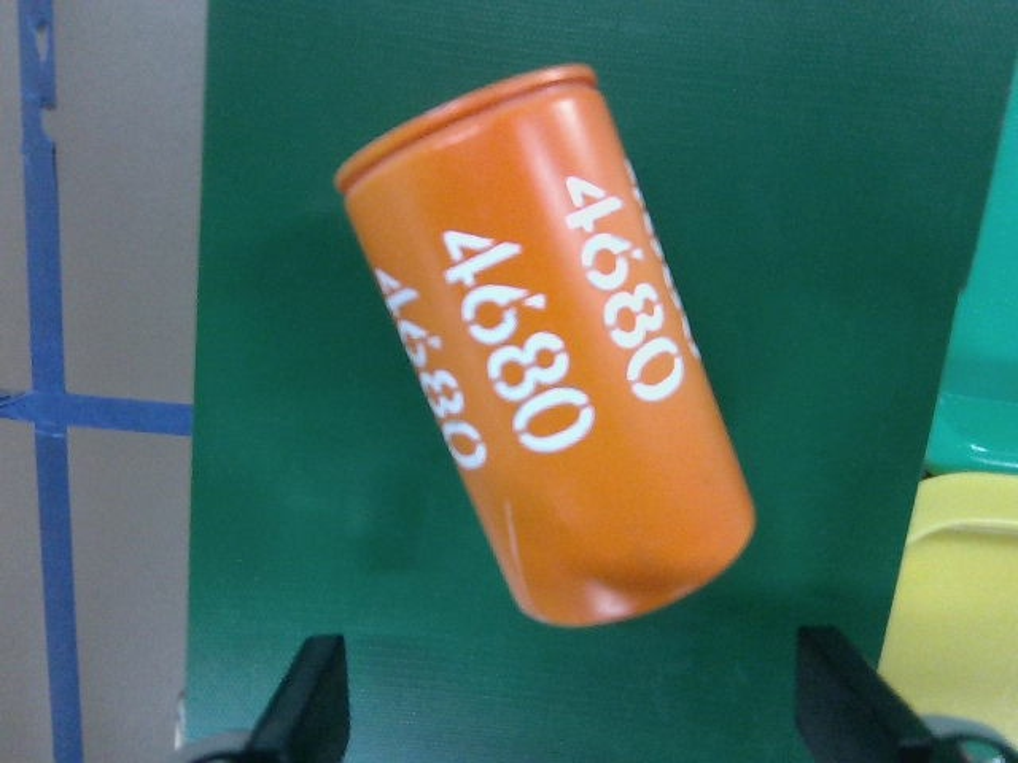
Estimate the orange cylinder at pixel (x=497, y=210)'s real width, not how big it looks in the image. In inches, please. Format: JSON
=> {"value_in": 1.8}
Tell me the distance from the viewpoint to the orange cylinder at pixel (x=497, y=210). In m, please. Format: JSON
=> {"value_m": 0.110}
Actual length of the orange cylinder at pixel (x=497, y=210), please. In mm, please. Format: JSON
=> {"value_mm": 86}
